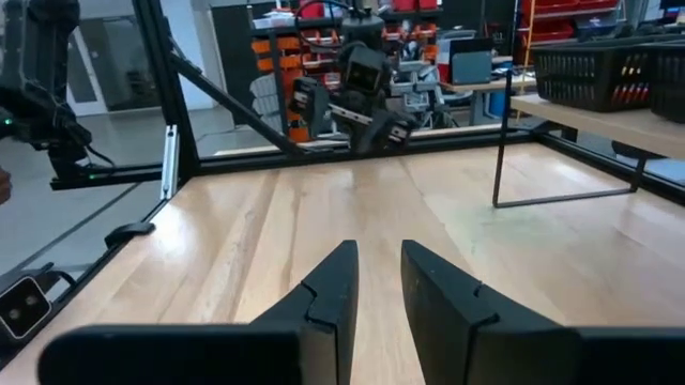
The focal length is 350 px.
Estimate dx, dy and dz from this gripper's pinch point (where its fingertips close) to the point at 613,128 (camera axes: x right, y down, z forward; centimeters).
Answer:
(19.9, -6.9, 15.8)

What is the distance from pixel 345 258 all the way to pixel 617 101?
32.1 cm

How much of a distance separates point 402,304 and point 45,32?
743 millimetres

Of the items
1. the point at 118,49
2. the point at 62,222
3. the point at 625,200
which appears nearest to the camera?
the point at 625,200

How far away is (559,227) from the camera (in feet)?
1.35

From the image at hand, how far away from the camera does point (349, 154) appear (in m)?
0.71

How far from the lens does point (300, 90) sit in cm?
49.5

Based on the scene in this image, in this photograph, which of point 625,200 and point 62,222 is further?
point 62,222

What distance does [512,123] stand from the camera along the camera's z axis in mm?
784

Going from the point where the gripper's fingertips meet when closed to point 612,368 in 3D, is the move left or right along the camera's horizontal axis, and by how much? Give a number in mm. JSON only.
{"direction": "right", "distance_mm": 17}

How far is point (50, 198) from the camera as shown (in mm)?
3017

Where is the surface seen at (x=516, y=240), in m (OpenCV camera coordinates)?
(0.198, 0.053, 0.396)

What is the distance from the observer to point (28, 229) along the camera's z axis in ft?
8.07

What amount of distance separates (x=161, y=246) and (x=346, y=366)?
45.1cm

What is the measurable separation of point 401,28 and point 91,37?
13.771 feet

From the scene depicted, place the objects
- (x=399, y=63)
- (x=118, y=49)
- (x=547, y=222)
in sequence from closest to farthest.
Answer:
(x=547, y=222)
(x=399, y=63)
(x=118, y=49)

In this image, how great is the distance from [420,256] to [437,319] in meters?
0.02

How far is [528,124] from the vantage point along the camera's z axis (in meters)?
0.75

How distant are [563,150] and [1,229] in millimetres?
3468

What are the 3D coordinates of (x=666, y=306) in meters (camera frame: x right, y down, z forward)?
(0.268, 0.094, 0.287)

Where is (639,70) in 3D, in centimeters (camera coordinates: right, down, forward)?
(23.8, -10.0, 27.7)

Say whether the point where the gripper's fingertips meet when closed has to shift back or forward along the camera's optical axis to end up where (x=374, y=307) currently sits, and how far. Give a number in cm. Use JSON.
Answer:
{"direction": "forward", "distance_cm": 20.6}

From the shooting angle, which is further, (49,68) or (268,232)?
(49,68)

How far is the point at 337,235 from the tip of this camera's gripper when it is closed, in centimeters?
33.5

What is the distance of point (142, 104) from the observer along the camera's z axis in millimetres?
4532

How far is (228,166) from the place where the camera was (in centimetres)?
70.6

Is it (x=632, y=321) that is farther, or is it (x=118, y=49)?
(x=118, y=49)
